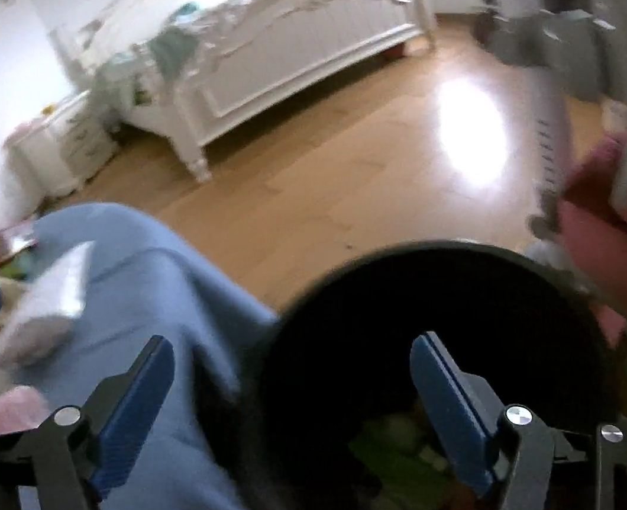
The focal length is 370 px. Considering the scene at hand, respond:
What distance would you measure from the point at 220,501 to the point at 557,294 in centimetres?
26.6

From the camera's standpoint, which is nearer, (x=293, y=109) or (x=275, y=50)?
(x=275, y=50)

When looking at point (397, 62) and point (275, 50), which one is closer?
point (275, 50)

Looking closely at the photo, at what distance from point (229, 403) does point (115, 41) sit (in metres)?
3.478

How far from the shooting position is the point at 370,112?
5.311 ft

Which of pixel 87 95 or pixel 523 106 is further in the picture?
pixel 87 95

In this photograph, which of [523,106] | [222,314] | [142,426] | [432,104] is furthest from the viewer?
[432,104]

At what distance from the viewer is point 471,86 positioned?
157.9 cm

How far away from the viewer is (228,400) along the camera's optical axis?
23.6 cm

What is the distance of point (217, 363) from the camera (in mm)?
222

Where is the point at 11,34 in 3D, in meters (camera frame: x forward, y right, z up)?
(1.764, -2.389, 1.778)

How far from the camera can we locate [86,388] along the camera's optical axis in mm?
156

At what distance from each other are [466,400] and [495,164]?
3.938 ft

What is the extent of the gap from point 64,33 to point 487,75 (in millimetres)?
3311

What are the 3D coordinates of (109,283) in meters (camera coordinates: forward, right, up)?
(0.214, -0.134, -0.019)

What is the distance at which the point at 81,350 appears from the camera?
0.178 m

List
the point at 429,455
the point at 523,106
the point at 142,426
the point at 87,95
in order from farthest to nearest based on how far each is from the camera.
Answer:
1. the point at 87,95
2. the point at 523,106
3. the point at 429,455
4. the point at 142,426

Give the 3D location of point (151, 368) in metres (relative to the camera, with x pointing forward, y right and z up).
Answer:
(0.094, -0.046, -0.033)

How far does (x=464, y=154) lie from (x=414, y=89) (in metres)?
0.724

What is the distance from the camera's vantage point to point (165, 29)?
4.005 feet

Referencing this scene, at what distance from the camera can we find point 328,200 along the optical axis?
1.194m

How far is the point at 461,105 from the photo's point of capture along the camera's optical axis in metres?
1.450

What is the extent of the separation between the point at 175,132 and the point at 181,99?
14.6 cm
